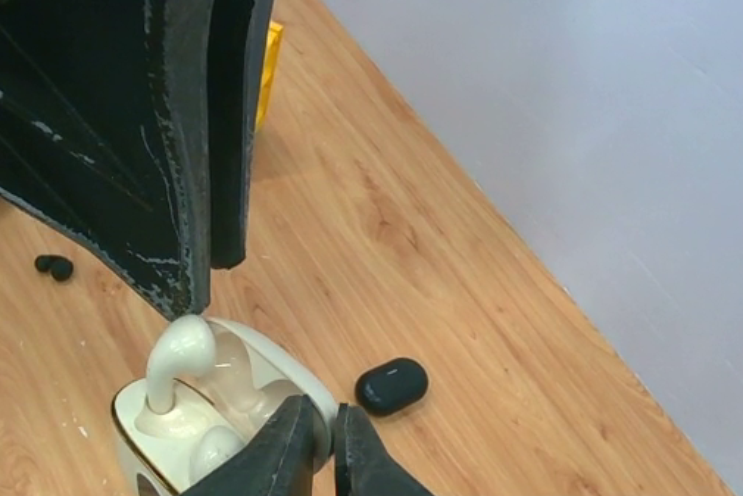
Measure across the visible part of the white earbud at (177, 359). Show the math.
True span ≈ 2.1 cm
Endpoints: (146, 390), (209, 328)
Span in pixels = √((209 − 146)² + (390 − 328)²) = 88 px
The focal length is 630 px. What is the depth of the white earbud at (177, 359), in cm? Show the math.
Depth = focal length × true span / span in pixels = 630 × 2.1 / 88 = 15.0 cm
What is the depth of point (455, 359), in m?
0.57
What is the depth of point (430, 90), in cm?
73.7
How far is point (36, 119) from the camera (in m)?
0.12
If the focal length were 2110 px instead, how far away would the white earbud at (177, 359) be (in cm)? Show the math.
Depth = focal length × true span / span in pixels = 2110 × 2.1 / 88 = 50.4 cm
